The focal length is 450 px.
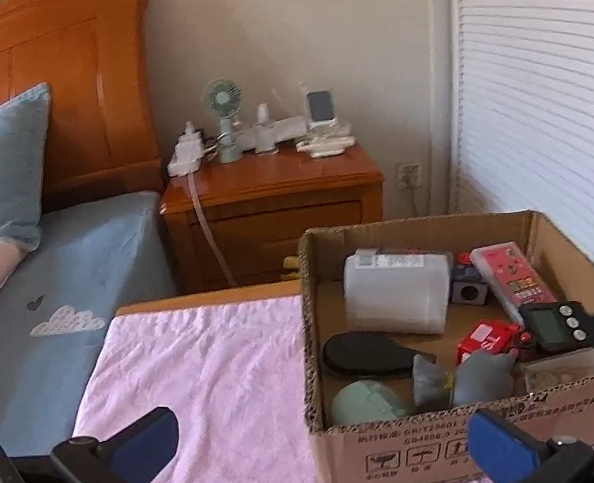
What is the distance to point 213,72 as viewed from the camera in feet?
3.800

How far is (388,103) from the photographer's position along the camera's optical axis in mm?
1267

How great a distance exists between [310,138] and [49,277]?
0.688m

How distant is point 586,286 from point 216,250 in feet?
2.449

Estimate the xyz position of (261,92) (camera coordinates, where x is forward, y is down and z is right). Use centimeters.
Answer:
(120.4, -41.4, -10.1)

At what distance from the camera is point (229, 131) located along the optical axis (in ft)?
3.524

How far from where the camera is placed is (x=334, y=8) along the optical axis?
44.46 inches

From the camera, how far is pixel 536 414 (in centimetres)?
22.0

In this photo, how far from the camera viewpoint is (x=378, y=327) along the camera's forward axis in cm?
36.4

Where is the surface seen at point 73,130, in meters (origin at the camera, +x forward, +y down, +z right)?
(0.993, -0.287, -0.545)

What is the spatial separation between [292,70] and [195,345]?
0.973 meters

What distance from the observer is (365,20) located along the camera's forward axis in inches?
45.30

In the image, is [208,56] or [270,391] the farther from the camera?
[208,56]

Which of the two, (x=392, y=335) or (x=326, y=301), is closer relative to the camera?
(x=392, y=335)

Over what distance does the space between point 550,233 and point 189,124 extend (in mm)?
852

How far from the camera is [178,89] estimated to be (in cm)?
115.7

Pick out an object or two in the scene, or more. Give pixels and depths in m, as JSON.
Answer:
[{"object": "pink cloth", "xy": [219, 359], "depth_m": 0.388}]

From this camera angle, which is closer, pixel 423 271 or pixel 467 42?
pixel 423 271
